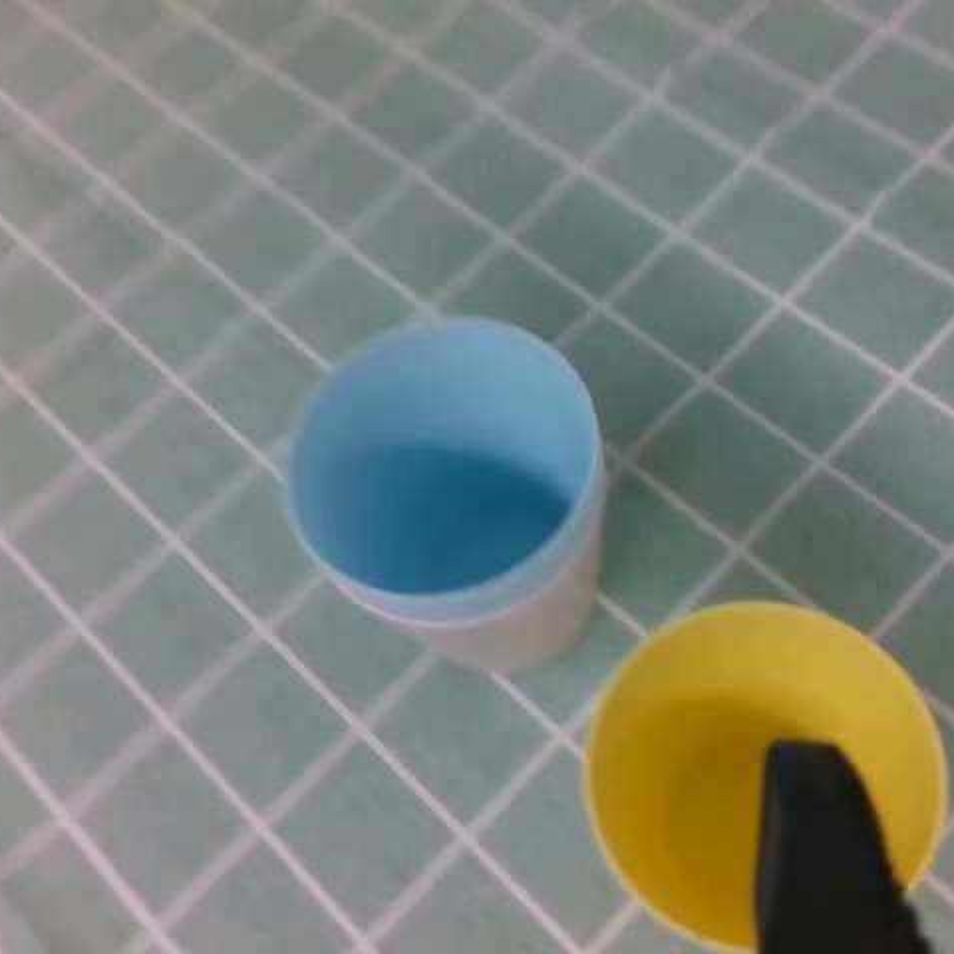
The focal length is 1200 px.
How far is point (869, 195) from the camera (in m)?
0.425
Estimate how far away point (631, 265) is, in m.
0.426
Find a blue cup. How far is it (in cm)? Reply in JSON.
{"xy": [448, 481], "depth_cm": 37.2}
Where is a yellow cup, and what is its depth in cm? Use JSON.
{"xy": [734, 676], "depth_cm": 30.9}
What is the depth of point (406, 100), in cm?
47.5
